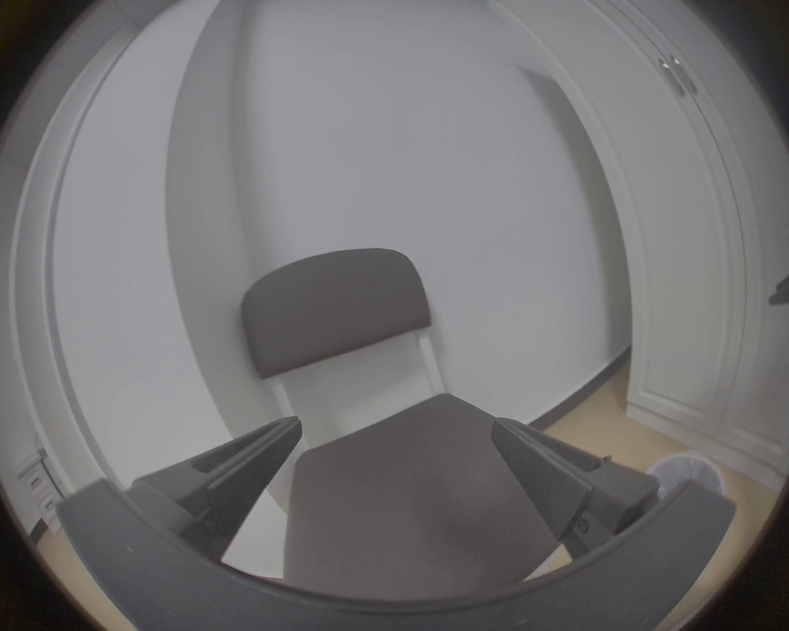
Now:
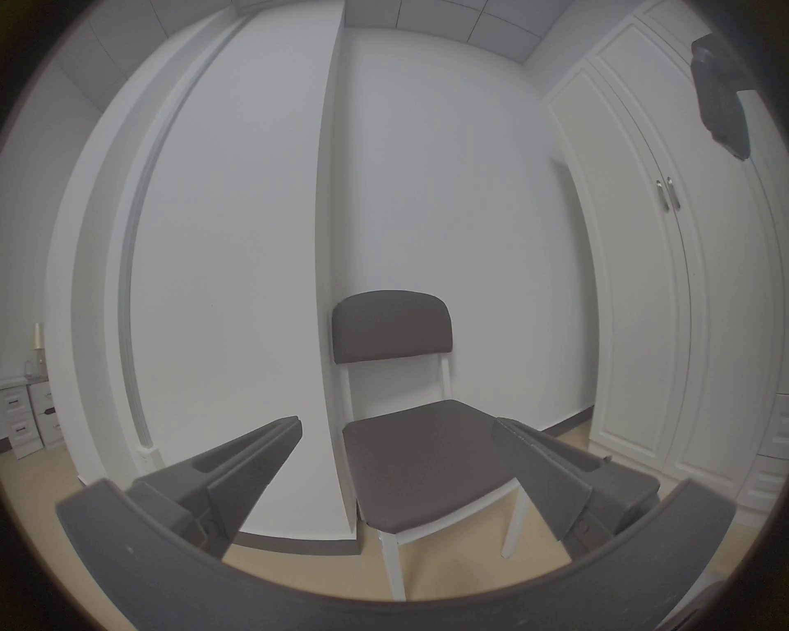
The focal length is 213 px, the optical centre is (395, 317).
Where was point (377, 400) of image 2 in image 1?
[346, 406]
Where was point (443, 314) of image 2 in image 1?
[407, 275]
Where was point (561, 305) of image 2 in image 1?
[571, 237]
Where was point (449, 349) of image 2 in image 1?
[426, 322]
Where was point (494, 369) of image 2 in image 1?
[499, 335]
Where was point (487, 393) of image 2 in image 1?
[495, 367]
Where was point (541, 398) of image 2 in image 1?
[563, 358]
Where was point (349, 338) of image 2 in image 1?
[266, 339]
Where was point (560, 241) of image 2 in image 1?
[554, 157]
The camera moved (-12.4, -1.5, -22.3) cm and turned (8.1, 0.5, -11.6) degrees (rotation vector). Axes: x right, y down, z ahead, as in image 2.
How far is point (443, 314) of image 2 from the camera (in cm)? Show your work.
Same point in image 1: (407, 275)
Lens distortion: small
With the camera's turn undone = (407, 275) rotated by (-8.1, -0.5, 11.6) degrees = (410, 308)
Parallax in x = 410 - 443 = -33 px
Pixels from centre = 410 - 395 = 15 px
Depth = (focal length * move right - pixels from centre * move ahead) / parallax = (213 * (-12.4) - 15 * (-22.3)) / (-33) = (-2641.2 - (-334.5)) / (-33) = -2306.7 / (-33) = 69.9 cm
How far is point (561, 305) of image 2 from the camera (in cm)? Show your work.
Same point in image 1: (571, 237)
Lens distortion: too large to triangulate
Estimated depth ≈ 89.5 cm
